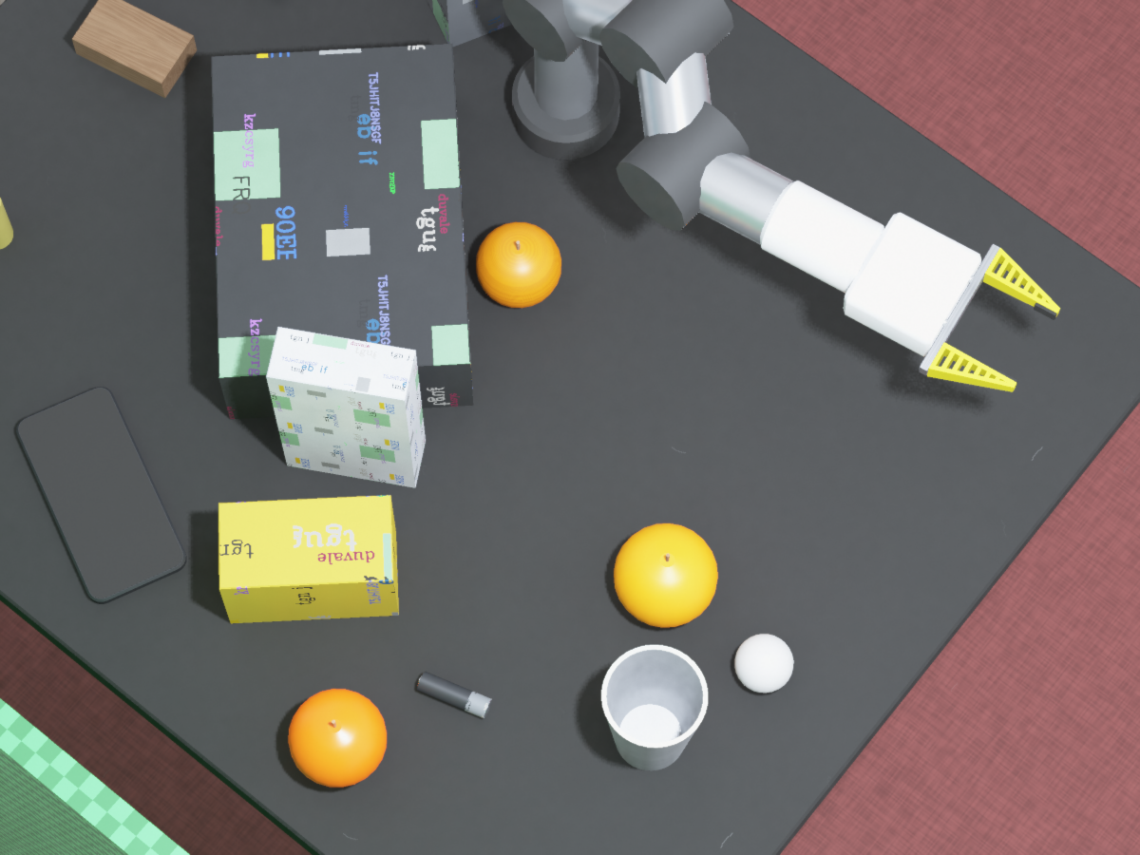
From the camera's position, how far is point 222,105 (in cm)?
212.0

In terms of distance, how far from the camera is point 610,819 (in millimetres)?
2017

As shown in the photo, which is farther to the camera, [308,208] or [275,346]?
[308,208]

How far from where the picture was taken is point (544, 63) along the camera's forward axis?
210.0cm

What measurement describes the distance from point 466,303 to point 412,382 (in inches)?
4.43

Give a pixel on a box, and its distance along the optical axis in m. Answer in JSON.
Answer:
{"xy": [308, 559], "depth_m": 2.001}

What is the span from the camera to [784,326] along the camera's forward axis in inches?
84.57

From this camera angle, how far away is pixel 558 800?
202.2cm

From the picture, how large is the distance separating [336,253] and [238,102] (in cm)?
13.7

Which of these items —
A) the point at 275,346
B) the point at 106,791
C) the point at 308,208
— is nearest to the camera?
the point at 106,791

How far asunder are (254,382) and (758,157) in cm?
41.5

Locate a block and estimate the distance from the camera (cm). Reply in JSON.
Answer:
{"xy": [135, 45], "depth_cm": 220.0}

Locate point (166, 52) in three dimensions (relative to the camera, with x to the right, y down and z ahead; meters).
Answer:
(-0.295, -0.274, 2.198)

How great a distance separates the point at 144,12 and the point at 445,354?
37.6cm

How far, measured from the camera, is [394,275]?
6.803 ft

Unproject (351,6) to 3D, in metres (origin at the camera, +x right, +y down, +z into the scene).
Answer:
(-0.162, -0.314, 2.240)

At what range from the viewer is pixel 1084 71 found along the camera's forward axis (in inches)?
122.93

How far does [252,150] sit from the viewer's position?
82.99 inches

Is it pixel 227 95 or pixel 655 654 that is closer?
pixel 655 654
